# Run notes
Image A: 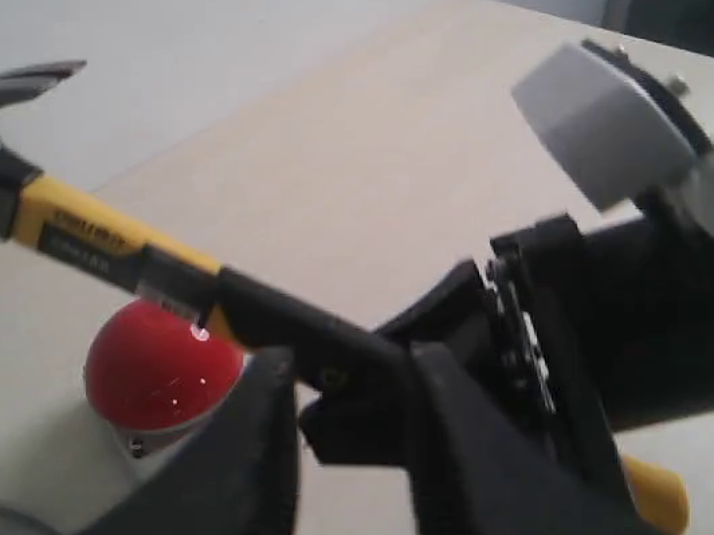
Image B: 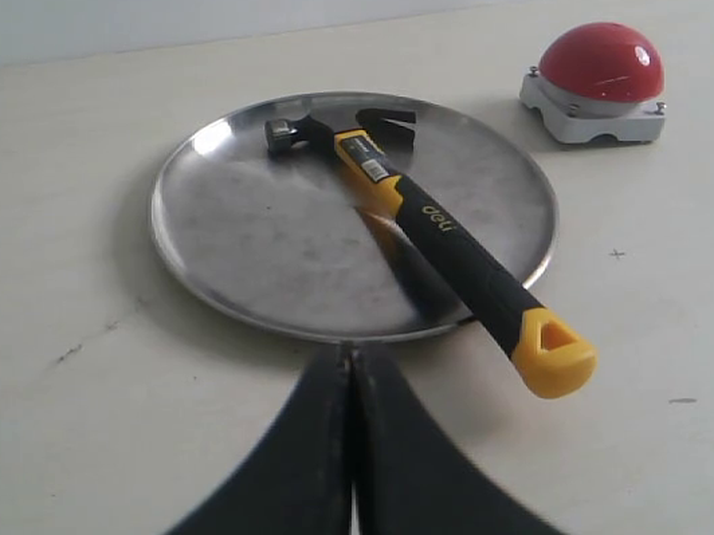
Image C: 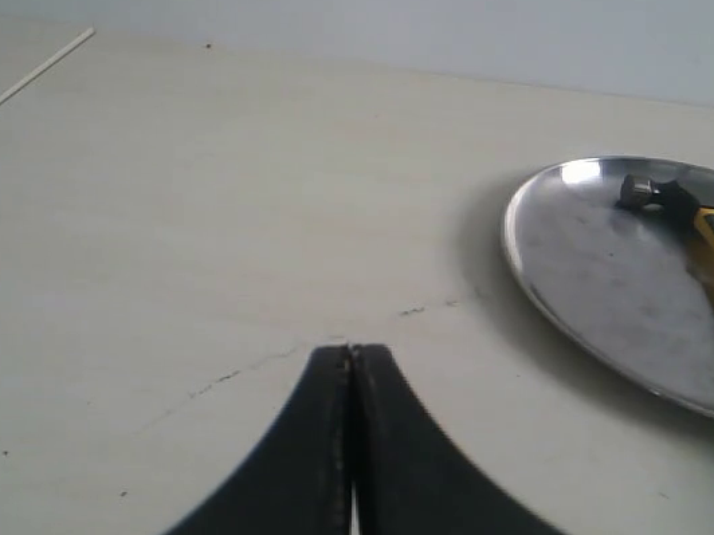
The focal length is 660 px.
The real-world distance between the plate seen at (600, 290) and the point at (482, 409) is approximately 13.0 cm.
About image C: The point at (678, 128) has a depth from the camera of 61.4 cm.
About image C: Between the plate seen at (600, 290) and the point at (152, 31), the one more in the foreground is the plate seen at (600, 290).
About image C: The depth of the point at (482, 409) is 33.8 cm.
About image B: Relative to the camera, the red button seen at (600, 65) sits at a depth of 47.2 cm.
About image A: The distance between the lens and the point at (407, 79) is 71.5 cm.
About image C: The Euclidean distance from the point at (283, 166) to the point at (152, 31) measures 29.9 cm.
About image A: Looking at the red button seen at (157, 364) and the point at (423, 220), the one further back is the point at (423, 220).
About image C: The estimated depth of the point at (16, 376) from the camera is 33.0 cm.
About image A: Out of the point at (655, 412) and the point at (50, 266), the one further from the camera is the point at (50, 266).
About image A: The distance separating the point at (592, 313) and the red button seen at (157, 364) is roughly 23.6 cm.
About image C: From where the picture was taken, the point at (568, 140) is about 57.9 cm away.
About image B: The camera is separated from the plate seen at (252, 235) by 41.4 cm.
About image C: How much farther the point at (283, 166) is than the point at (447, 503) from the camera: 43.2 cm.
